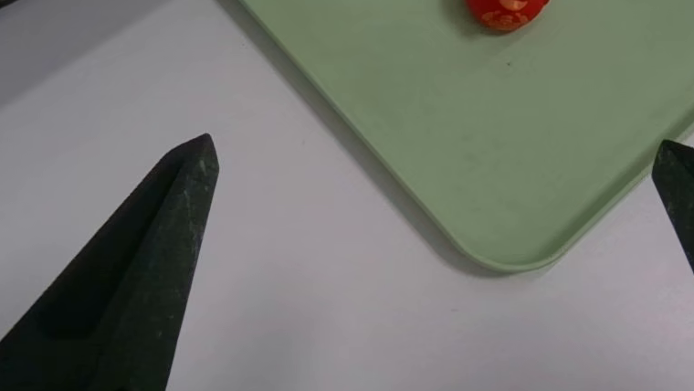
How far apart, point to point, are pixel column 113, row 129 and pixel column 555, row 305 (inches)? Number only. 8.9
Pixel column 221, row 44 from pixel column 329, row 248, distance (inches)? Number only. 4.7
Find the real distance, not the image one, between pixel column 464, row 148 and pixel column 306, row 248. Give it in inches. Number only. 3.6
